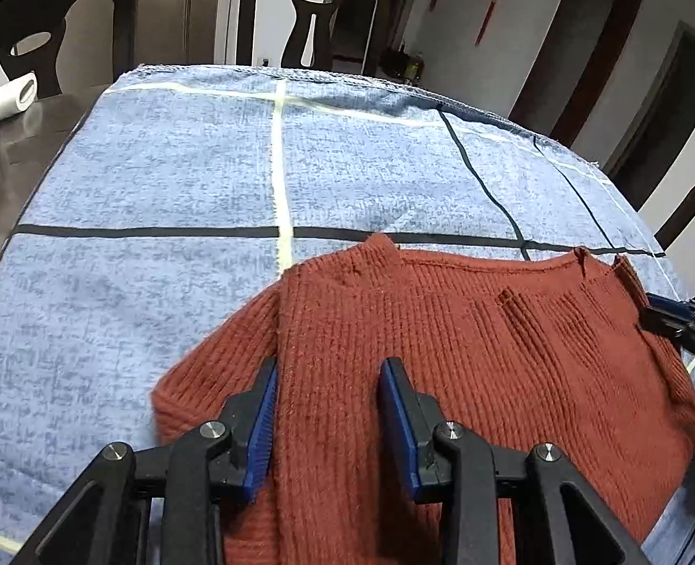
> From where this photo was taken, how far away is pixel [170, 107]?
Maybe 204 millimetres.
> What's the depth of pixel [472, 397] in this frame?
It's roughly 122 millimetres from the lens.
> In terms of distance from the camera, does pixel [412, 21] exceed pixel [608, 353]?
Yes
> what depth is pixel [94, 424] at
That's 90 millimetres.
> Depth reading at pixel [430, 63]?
I'd estimate 2517 millimetres.
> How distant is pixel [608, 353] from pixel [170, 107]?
About 344 millimetres apart.
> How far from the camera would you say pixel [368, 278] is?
157 millimetres, roughly.
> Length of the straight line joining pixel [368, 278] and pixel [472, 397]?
72 millimetres
